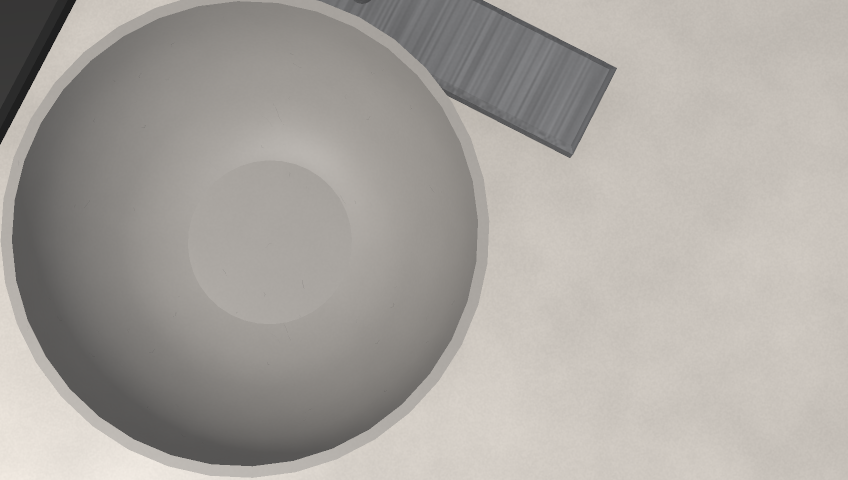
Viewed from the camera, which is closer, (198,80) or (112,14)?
(198,80)

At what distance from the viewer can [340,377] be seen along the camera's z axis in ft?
1.121

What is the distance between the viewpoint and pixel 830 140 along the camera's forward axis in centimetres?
36.2

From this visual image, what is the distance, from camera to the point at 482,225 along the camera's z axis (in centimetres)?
30.8

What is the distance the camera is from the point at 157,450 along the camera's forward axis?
0.998 ft

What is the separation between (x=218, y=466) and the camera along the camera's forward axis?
0.304m

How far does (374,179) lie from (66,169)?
0.090 meters

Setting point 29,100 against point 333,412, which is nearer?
point 333,412

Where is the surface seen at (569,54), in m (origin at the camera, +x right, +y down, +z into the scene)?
(0.044, -0.056, 0.352)

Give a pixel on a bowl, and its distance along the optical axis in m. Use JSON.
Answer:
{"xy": [245, 235], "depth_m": 0.357}

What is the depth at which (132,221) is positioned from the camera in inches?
13.80

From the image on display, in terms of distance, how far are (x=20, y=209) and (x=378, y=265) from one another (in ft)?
0.345

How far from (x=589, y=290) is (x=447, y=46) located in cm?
8.7

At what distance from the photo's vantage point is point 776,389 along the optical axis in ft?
1.173

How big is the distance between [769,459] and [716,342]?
39mm

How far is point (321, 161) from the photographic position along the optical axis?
0.358 m

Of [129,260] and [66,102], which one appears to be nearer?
[66,102]

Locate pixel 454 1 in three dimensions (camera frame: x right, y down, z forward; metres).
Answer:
(0.009, -0.073, 0.353)
